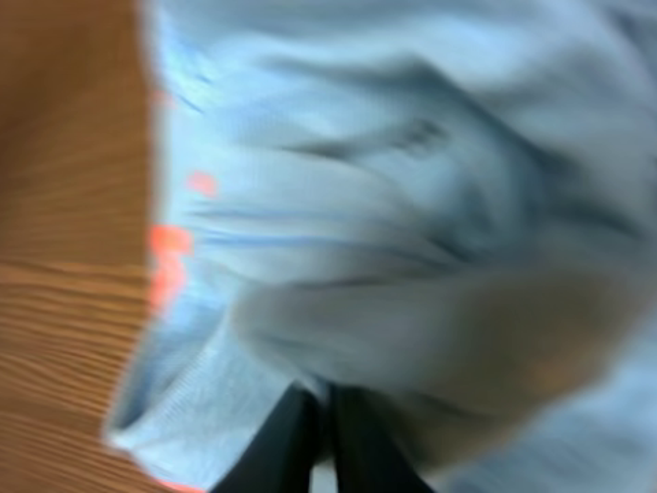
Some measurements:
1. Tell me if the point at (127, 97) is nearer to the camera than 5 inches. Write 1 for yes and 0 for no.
0
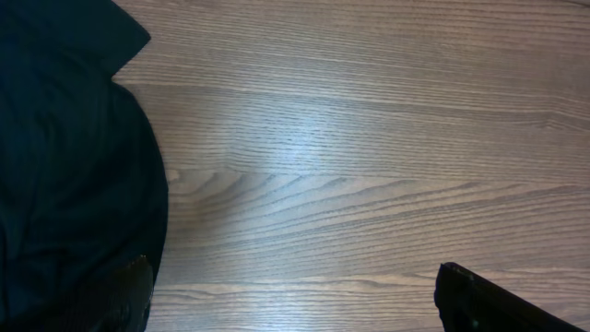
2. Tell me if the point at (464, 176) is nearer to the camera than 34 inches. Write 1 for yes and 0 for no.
1
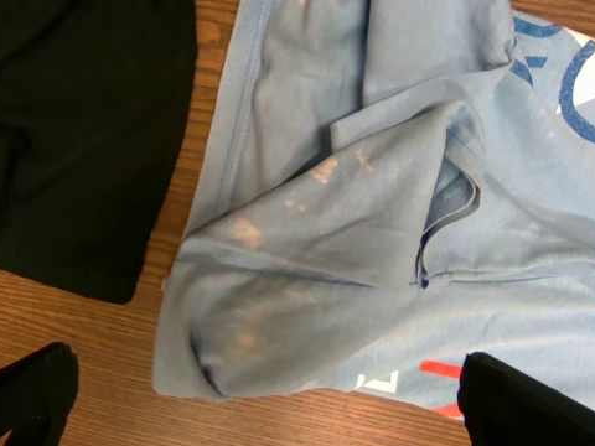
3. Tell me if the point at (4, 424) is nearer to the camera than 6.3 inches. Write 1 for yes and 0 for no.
1
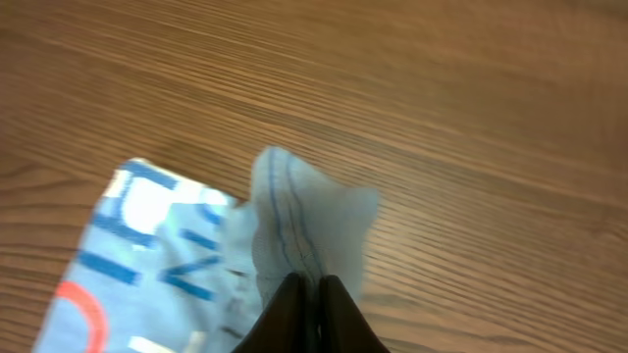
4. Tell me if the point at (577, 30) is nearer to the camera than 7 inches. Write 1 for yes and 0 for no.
0
